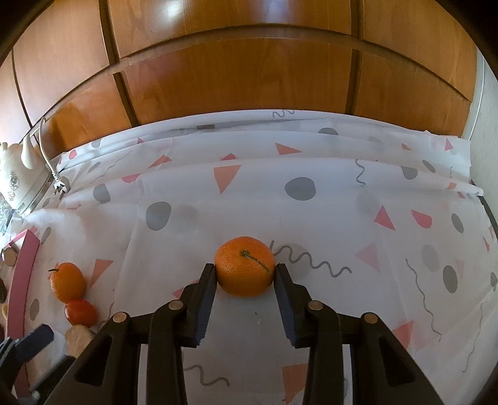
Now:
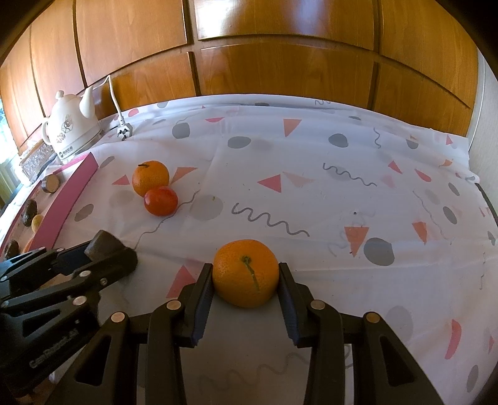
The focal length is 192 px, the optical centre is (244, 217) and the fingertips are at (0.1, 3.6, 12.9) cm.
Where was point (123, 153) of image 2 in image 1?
[56, 225]
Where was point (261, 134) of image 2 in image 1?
[187, 196]
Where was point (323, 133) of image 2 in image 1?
[277, 179]
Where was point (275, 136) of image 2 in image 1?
[205, 197]
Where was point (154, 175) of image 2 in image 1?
[66, 283]
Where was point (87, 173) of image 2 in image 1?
[31, 252]
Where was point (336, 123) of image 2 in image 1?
[296, 161]
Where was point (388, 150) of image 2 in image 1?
[376, 188]
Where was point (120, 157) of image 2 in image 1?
[54, 230]
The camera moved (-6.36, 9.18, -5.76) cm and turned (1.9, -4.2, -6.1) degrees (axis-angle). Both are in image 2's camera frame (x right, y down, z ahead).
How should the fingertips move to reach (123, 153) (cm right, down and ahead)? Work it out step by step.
In image 1: (56, 225)
Lens distortion: too large to triangulate
Estimated depth ~ 25.0 cm
Right of the camera ~ -19.4 cm
Down from the camera ~ -10.2 cm
From the fingertips = (right, down, depth) - fingertips = (-19.4, -10.2, 25.0) - (0.1, 3.6, 12.9) = (-19.5, -13.8, 12.1) cm
Would closing now pinch that exact spot? no
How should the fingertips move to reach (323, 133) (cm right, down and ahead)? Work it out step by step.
In image 1: (277, 179)
Lens distortion: too large to triangulate
Estimated depth ~ 23.2 cm
Right of the camera ~ 11.0 cm
Down from the camera ~ -11.5 cm
From the fingertips = (right, down, depth) - fingertips = (11.0, -11.5, 23.2) - (0.1, 3.6, 12.9) = (10.9, -15.1, 10.3) cm
Would closing now pinch that exact spot? no
